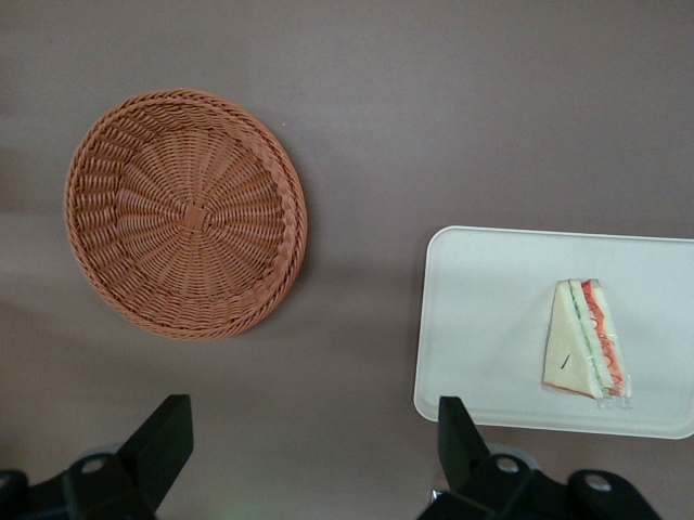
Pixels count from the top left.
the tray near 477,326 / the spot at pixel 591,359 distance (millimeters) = 132
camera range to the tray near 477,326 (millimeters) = 543
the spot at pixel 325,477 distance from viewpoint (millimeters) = 605
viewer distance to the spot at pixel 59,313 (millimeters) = 585
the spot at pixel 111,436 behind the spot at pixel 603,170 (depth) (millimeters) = 122
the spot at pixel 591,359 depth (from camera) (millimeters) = 464
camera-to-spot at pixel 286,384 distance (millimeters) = 581
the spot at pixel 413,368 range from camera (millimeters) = 563
